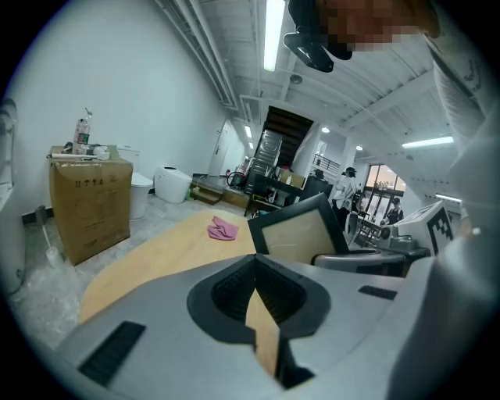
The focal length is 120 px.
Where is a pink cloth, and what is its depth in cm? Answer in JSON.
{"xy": [223, 228], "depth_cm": 61.6}
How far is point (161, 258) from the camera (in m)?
0.31
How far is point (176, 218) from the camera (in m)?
1.36
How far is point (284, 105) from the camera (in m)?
2.30
